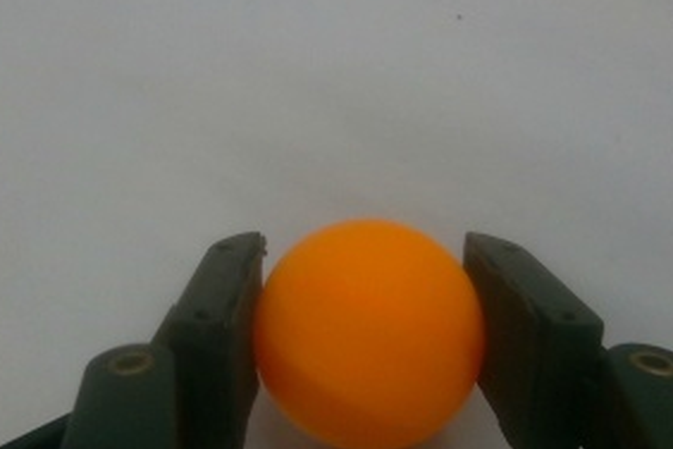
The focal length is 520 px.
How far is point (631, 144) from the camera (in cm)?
15.3
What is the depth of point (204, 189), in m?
0.14
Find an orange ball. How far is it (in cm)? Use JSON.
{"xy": [368, 318], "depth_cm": 7.5}
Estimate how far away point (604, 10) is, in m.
0.18
